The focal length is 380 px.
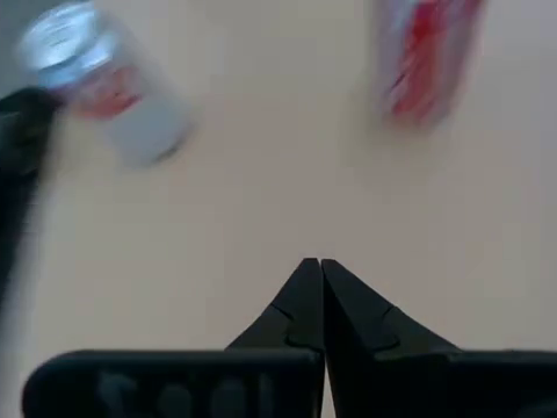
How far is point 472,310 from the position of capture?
24.1cm

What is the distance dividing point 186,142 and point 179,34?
14.5 centimetres

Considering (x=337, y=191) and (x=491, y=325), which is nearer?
(x=491, y=325)

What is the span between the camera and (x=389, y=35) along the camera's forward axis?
0.224m

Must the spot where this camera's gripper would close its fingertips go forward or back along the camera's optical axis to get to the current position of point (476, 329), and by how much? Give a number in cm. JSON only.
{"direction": "forward", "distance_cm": 12.8}

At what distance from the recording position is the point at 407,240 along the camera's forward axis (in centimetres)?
26.9

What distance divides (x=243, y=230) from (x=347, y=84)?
0.159 meters

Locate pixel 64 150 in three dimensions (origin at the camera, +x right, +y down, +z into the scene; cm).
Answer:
(-22.2, -6.1, 39.0)

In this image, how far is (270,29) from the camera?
1.249 ft

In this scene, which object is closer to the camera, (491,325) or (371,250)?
(491,325)

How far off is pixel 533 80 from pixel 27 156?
0.450 meters

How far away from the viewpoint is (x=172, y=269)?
1.008 ft

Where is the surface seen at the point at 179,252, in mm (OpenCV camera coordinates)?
(-82, 36, 311)

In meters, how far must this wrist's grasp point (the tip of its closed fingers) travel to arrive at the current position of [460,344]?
0.177

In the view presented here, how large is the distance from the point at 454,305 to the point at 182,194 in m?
0.232

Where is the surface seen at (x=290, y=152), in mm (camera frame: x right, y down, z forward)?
(10, -48, 321)

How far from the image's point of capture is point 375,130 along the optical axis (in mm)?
308

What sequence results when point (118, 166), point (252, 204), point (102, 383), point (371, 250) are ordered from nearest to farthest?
point (102, 383) < point (371, 250) < point (252, 204) < point (118, 166)

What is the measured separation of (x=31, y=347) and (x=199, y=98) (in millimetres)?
265

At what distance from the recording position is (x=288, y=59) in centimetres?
36.0

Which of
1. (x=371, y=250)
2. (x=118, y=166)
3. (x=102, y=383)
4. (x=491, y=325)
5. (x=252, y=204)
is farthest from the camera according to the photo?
(x=118, y=166)

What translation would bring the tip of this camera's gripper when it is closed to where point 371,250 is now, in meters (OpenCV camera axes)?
(0.056, 0.011, 0.164)

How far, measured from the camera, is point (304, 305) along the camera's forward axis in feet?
0.244

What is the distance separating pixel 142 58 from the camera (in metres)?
0.413

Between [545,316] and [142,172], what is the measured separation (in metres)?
0.335

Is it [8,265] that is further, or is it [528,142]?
[8,265]

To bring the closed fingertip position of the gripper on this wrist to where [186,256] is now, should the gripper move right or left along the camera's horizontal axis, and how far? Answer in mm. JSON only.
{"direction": "left", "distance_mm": 88}
